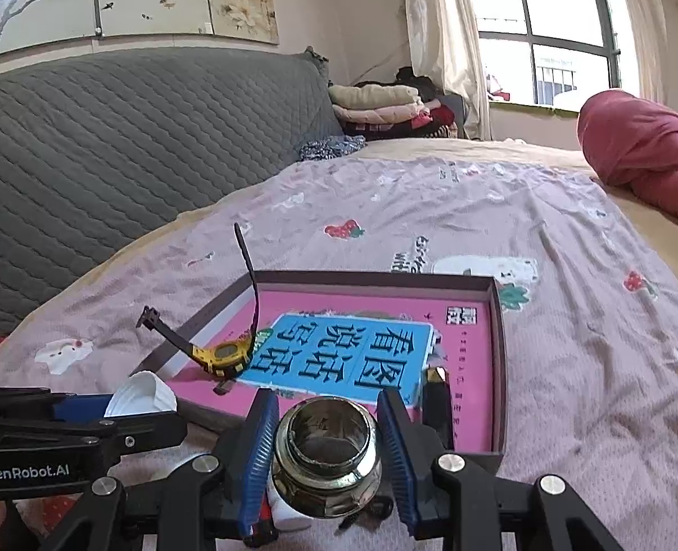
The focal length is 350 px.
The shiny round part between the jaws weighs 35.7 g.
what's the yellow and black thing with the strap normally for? Telling the time
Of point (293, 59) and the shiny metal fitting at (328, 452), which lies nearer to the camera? shiny metal fitting at (328, 452)
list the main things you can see Gripper, shiny metal ring-shaped part, shallow box, watch, bed, folded bedding, curtains, window
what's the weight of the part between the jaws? It weighs 35.7 g.
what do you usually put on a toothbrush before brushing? Toothpaste
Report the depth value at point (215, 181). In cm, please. 102.8
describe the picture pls A robot gripper holds a shiny round metal part over a bed, with a shallow pink-lined box holding a watch just behind it.
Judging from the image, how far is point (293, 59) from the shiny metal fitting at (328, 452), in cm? 188.5
